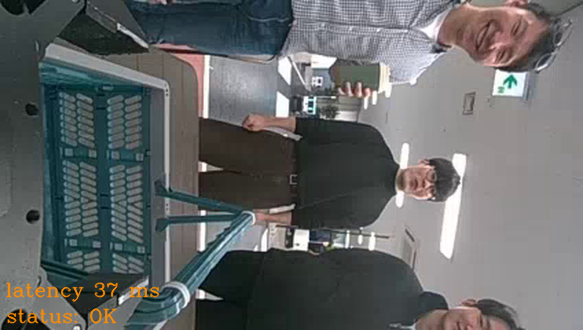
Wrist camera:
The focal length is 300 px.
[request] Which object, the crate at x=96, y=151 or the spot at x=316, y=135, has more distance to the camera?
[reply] The spot at x=316, y=135
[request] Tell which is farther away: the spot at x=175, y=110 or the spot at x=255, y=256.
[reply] The spot at x=255, y=256
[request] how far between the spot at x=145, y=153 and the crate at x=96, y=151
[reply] 2.5 in
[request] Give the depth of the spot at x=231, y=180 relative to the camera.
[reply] 54.4 in
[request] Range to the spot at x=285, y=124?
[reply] 53.6 in
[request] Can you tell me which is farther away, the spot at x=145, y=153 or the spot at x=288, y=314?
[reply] The spot at x=288, y=314
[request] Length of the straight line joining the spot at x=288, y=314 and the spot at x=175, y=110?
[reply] 31.1 in
